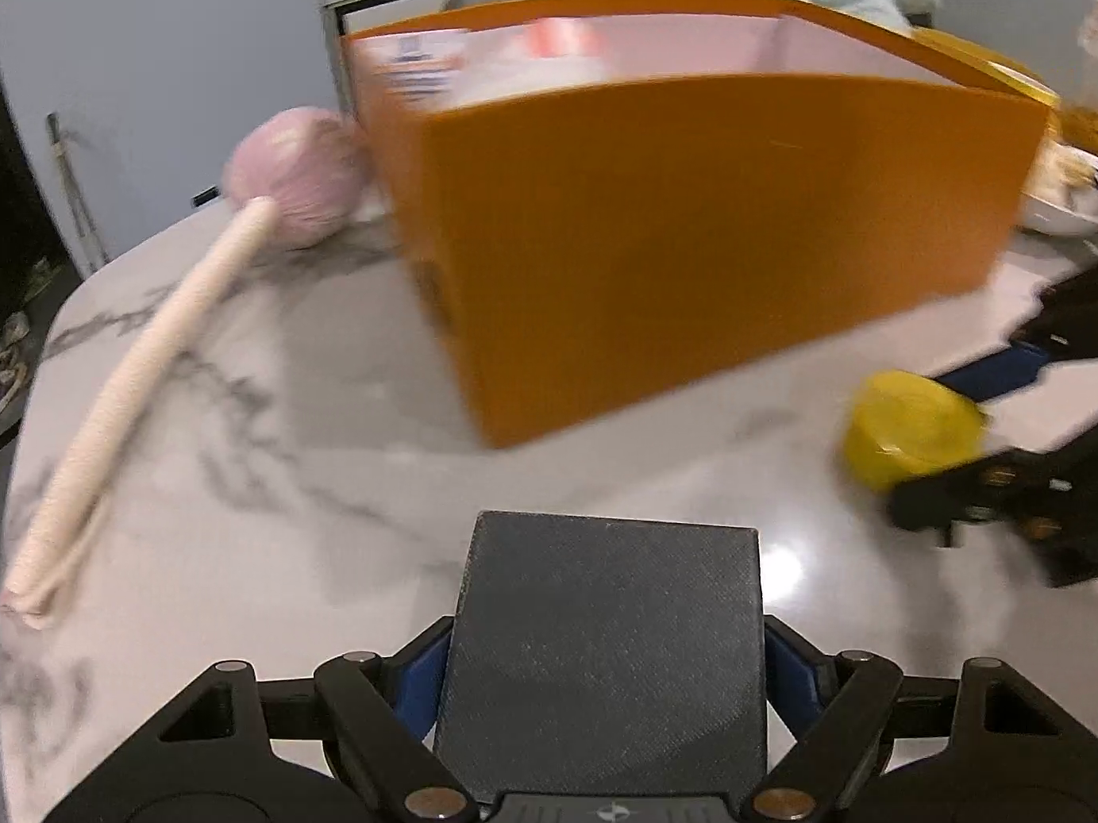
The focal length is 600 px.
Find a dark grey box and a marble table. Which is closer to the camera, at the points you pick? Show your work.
Dark grey box: at (612, 648), depth ≈ 11.8 cm
Marble table: at (294, 466), depth ≈ 19.8 cm
Compare the depths: 11.8 < 19.8
Answer: dark grey box
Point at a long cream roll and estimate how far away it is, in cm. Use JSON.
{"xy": [144, 386], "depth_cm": 19.5}
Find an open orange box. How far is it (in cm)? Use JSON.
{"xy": [691, 244], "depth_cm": 16.5}
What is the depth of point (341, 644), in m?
0.16
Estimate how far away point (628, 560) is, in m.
0.13
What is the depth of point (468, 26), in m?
0.24
